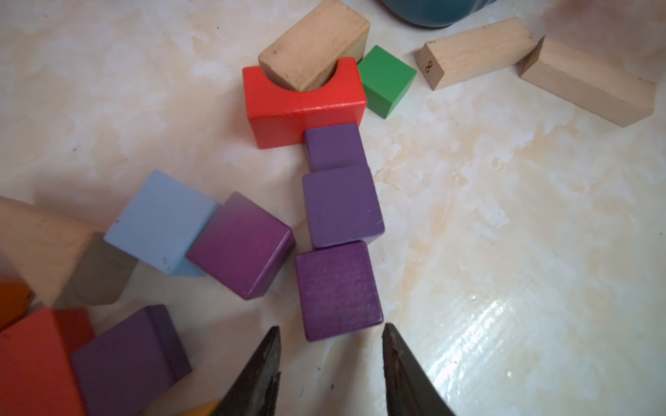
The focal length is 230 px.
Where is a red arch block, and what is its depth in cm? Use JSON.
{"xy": [302, 107], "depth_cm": 11.0}
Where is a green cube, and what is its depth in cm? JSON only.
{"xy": [386, 81], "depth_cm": 13.4}
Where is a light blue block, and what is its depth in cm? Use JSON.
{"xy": [158, 220], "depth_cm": 8.9}
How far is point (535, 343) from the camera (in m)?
0.114
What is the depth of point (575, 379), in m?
0.111
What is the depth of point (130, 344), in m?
0.089
